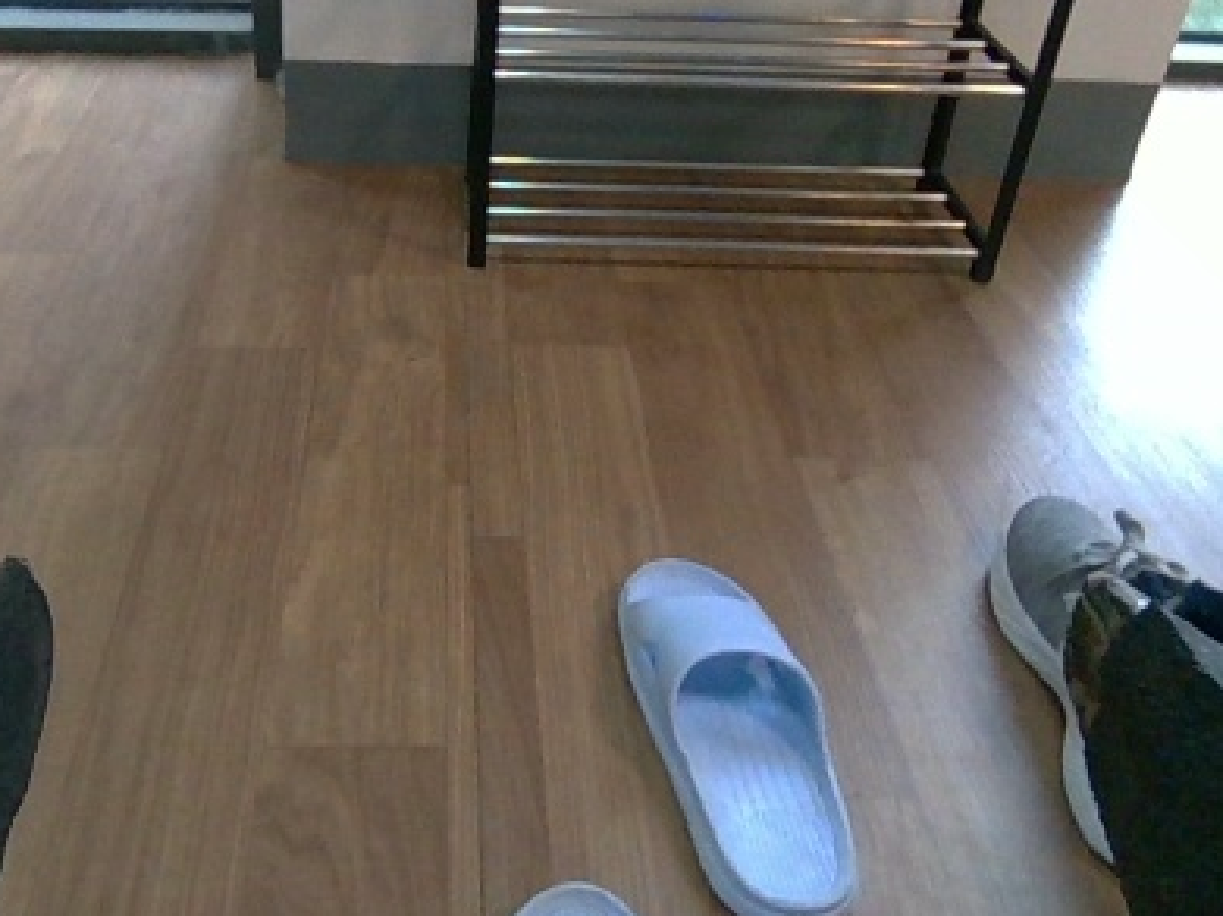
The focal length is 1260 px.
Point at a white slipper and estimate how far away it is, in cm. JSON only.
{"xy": [725, 694], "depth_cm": 73.1}
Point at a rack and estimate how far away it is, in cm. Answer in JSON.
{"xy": [537, 208], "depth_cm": 125.8}
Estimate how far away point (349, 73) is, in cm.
129.7
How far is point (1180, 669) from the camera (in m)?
0.089
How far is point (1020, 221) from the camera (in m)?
1.258
